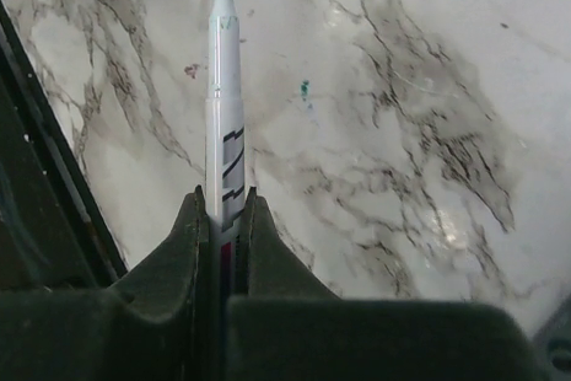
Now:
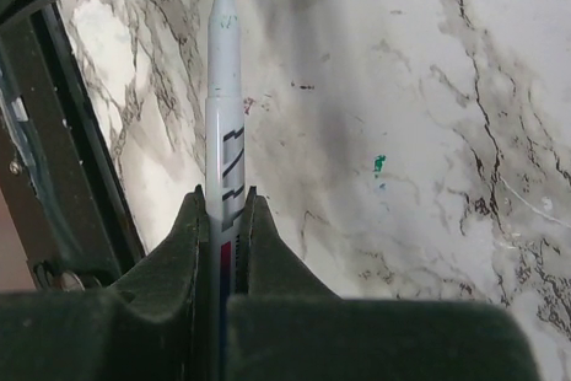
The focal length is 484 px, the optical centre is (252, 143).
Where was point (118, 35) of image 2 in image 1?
[74, 40]
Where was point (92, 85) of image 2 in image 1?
[52, 93]
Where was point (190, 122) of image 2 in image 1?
[146, 100]
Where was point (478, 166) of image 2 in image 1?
[376, 67]
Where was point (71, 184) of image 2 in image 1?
[36, 198]
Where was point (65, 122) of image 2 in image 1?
[27, 137]
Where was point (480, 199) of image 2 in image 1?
[383, 94]
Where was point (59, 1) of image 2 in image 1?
[16, 23]
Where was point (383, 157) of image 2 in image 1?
[307, 82]
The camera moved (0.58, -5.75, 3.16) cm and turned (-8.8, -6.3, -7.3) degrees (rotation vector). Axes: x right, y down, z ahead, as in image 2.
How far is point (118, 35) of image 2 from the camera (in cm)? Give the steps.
Match in image 1: (74, 40)
Lens distortion: small
Corrected for the turn = (74, 40) rotated by (8.8, 6.3, 7.3) degrees = (145, -55)
Shift in y = -55 - 35 = -90 px
Pixels from centre = -55 - 143 = -198 px
Depth = (focal length * move down - pixels from centre * move ahead) / shift = (484 * (-5.75) - (-198) * 3.16) / (-90) = (-2783 - (-625.68)) / (-90) = -2157.32 / (-90) = 24.0 cm
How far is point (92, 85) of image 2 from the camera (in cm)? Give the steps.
Match in image 1: (52, 93)
Lens distortion: small
Corrected for the turn = (52, 93) rotated by (8.8, 6.3, 7.3) degrees = (119, -2)
Shift in y = -2 - 85 = -87 px
Pixels from centre = -2 - 143 = -145 px
Depth = (focal length * move down - pixels from centre * move ahead) / shift = (484 * (-5.75) - (-145) * 3.16) / (-87) = (-2783 - (-458.2)) / (-87) = -2324.8 / (-87) = 26.7 cm
